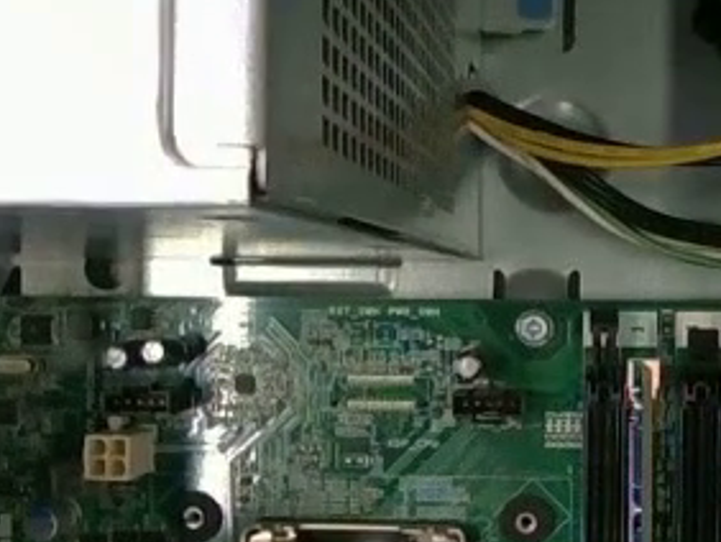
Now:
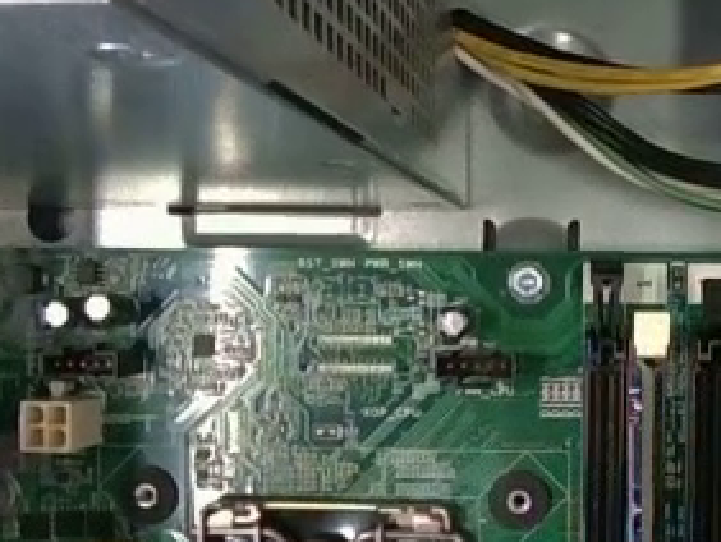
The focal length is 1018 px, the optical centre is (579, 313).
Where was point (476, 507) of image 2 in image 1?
[488, 527]
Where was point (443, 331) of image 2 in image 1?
[459, 373]
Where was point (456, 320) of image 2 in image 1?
[470, 364]
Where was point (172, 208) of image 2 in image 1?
[214, 260]
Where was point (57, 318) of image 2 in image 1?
[116, 361]
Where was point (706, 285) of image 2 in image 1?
[692, 332]
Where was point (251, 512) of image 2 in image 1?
[288, 533]
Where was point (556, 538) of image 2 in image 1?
out of view
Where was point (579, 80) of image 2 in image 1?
[580, 155]
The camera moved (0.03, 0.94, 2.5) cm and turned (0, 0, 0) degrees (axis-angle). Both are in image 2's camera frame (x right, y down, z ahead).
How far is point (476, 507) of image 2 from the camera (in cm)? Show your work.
Same point in image 1: (488, 527)
Lens distortion: small
Corrected for the turn = (488, 527) rotated by (0, 0, 0) degrees = (488, 527)
Shift in y = 527 − 507 = 20 px
Pixels from centre = 527 − 313 = 214 px
Depth = (focal length × move down − pixels from centre × move ahead) / shift = (1018 × 0.94 − 214 × 2.5) / 20 = (956.92 − 535) / 20 = 421.92 / 20 = 21.1 cm
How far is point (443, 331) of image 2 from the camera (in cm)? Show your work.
Same point in image 1: (459, 373)
Lens distortion: small
Corrected for the turn = (459, 373) rotated by (0, 0, 0) degrees = (459, 373)
Shift in y = 373 − 331 = 42 px
Pixels from centre = 373 − 313 = 60 px
Depth = (focal length × move down − pixels from centre × move ahead) / shift = (1018 × 0.94 − 60 × 2.5) / 42 = (956.92 − 150) / 42 = 806.92 / 42 = 19.2 cm
